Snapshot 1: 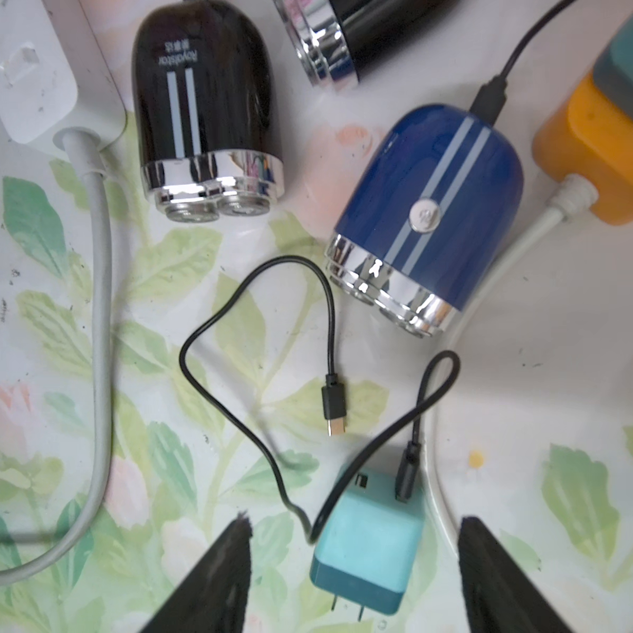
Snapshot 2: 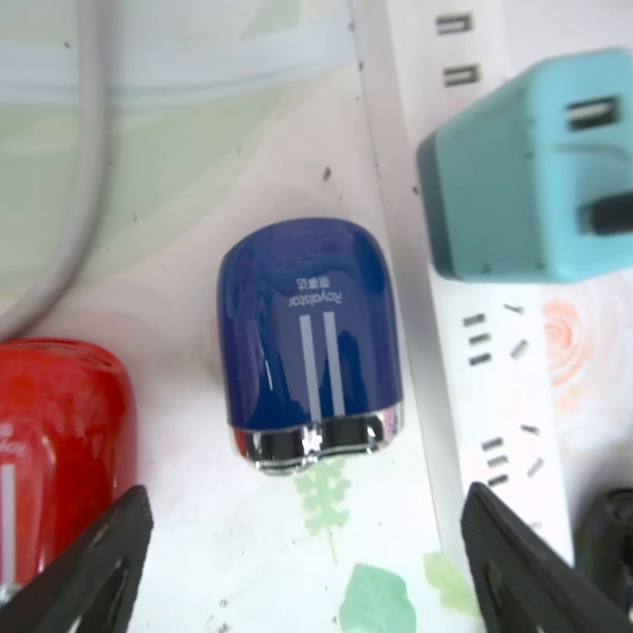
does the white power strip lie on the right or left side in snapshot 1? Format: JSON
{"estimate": "left"}
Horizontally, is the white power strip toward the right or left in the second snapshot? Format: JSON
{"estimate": "right"}
